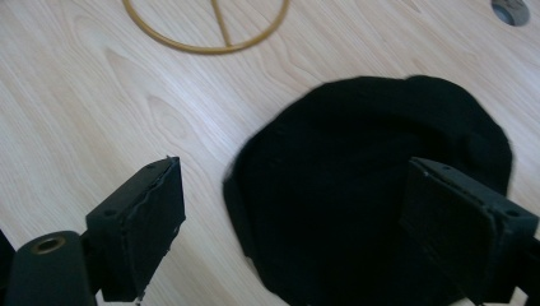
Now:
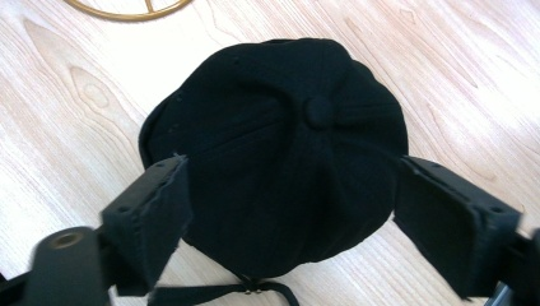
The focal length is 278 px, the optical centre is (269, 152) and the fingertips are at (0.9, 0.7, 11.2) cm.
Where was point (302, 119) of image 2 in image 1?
[458, 156]
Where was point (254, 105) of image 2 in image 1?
[387, 140]
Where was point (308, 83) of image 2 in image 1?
[456, 120]
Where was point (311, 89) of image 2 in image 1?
[461, 126]
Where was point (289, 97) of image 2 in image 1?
[440, 133]
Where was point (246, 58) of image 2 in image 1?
[372, 92]
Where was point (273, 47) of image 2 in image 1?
[398, 82]
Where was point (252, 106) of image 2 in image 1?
[385, 142]
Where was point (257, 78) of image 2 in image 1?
[392, 112]
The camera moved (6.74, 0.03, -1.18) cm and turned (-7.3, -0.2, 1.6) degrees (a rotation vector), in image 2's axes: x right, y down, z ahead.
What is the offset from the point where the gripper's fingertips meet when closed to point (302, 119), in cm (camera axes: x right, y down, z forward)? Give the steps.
In image 1: (458, 156)
Lens distortion: small
Without the rotation = (458, 156) rotated by (7.3, 0.2, -1.6) degrees = (460, 115)
Disparity in x = 460 - 302 = 158 px
Pixels from centre = 460 - 269 = 191 px
Depth = (focal length * move right - pixels from centre * move ahead) / disparity = (278 * 6.74 - 191 * (-1.18)) / 158 = (1873.72 - (-225.38)) / 158 = 2099.1 / 158 = 13.3 cm
Right of the camera = (x - centre x) * depth / focal length = (302 - 269) * 13.3 / 278 = 1.6 cm
Down from the camera = (y - centre y) * depth / focal length = (119 - 152) * 13.3 / 278 = -1.6 cm
Offset = (right, down, depth) - fingertips = (1.6, -1.6, 13.3) - (0.9, 0.7, 11.2) = (0.7, -2.3, 2.1) cm
Between the fingers? no
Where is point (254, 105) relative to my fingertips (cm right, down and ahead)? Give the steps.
In image 1: (387, 140)
Lens distortion: small
Without the rotation = (387, 140) rotated by (7.3, 0.2, -1.6) degrees = (389, 101)
Disparity in x = 389 - 254 = 135 px
Pixels from centre = 389 - 269 = 120 px
Depth = (focal length * move right - pixels from centre * move ahead) / disparity = (278 * 6.74 - 120 * (-1.18)) / 135 = (1873.72 - (-141.6)) / 135 = 2015.32 / 135 = 14.9 cm
Right of the camera = (x - centre x) * depth / focal length = (254 - 269) * 14.9 / 278 = -0.8 cm
Down from the camera = (y - centre y) * depth / focal length = (105 - 152) * 14.9 / 278 = -2.5 cm
Offset = (right, down, depth) - fingertips = (-0.8, -2.5, 14.9) - (0.9, 0.7, 11.2) = (-1.7, -3.2, 3.7) cm
Between the fingers? no
